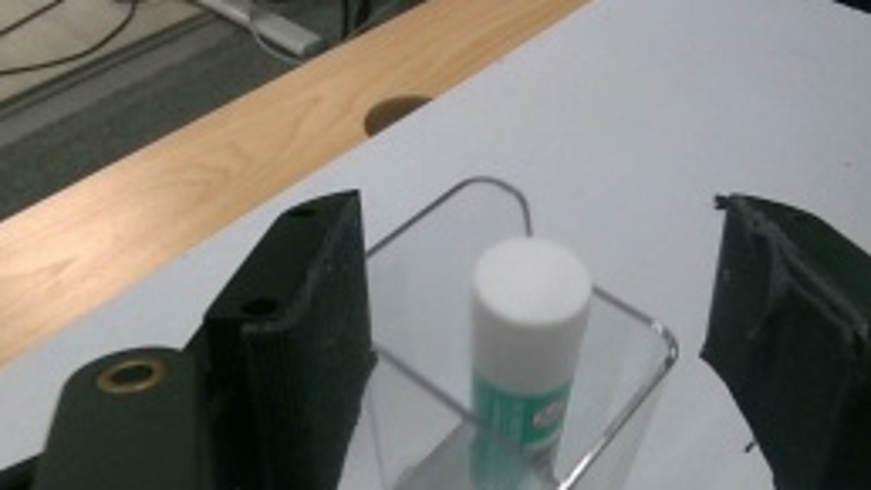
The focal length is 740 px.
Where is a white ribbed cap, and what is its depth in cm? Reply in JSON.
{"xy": [531, 275], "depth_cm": 15.7}
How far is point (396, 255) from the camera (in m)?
0.17
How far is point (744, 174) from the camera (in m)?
0.34
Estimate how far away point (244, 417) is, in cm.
8.4
